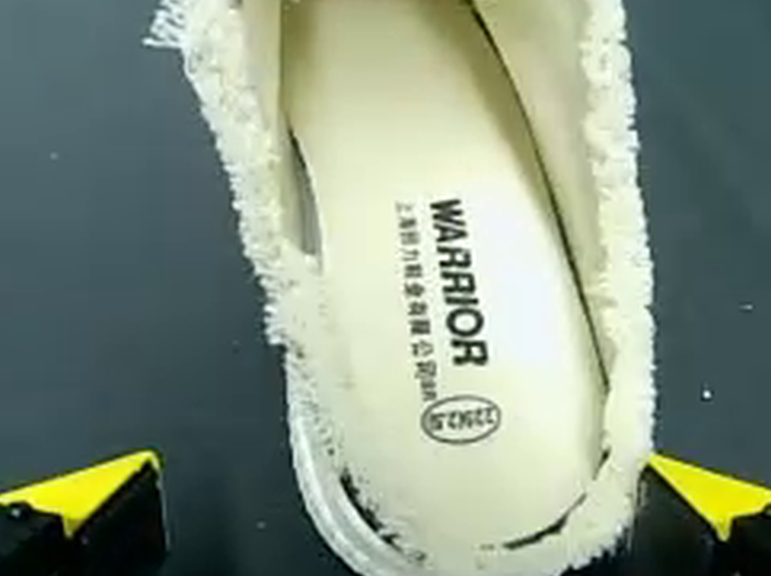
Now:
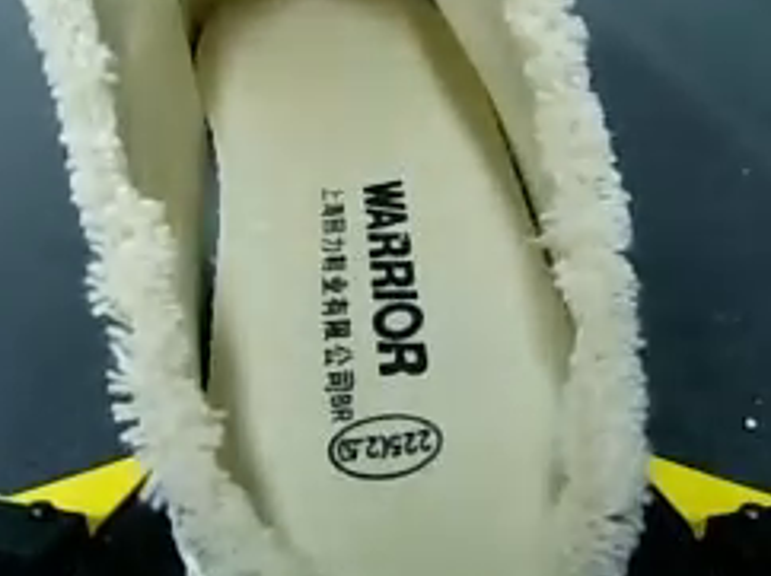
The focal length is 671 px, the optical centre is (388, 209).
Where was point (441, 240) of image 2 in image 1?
[496, 261]
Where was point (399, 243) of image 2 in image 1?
[462, 256]
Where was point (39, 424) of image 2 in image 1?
[152, 394]
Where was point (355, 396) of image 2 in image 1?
[437, 381]
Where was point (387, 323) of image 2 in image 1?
[456, 323]
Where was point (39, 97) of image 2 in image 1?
[88, 70]
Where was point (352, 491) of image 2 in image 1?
[438, 451]
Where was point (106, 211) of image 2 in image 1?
[275, 265]
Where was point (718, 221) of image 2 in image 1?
[689, 230]
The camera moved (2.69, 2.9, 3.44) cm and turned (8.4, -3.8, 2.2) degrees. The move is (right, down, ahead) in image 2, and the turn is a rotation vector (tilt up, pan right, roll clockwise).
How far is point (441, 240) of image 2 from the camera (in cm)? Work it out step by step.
Same point in image 1: (496, 261)
Lens distortion: small
Corrected for the turn = (496, 261) rotated by (-8.4, 3.8, -2.2) degrees = (549, 358)
Disparity in y = 358 - 240 = 118 px
Pixels from centre = 358 - 209 = 149 px
Depth = (focal length * move down - pixels from centre * move ahead) / disparity = (671 * 2.9 - 149 * 3.44) / 118 = (1945.9 - 512.56) / 118 = 1433.34 / 118 = 12.1 cm
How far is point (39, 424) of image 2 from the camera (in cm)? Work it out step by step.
Same point in image 1: (152, 394)
Lens distortion: too large to triangulate
Depth ≈ 12.8 cm
